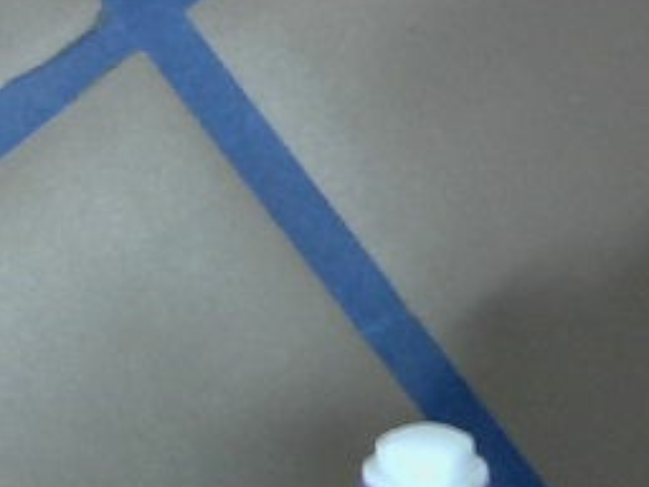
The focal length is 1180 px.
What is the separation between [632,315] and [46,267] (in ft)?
0.35

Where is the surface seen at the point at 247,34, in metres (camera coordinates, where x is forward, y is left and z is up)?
(0.212, 0.014, 0.038)

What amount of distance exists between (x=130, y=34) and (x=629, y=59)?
0.09m

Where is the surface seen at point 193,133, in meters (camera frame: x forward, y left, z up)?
(0.214, 0.024, 0.020)

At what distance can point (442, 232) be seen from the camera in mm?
214

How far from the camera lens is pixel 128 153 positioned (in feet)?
0.71

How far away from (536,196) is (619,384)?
38mm

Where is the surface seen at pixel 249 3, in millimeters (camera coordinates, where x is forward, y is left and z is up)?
(211, 13, 43)

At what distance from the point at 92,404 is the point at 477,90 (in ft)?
0.30

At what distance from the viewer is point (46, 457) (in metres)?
0.22

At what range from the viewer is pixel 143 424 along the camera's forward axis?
0.726ft

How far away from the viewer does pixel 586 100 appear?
0.21 metres

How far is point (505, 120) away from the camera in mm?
211

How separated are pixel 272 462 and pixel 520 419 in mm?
47

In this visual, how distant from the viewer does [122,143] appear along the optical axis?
0.21 m

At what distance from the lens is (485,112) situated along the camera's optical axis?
0.21 m

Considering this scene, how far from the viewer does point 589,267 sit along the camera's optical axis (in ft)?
0.70

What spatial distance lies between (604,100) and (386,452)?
9.4 centimetres
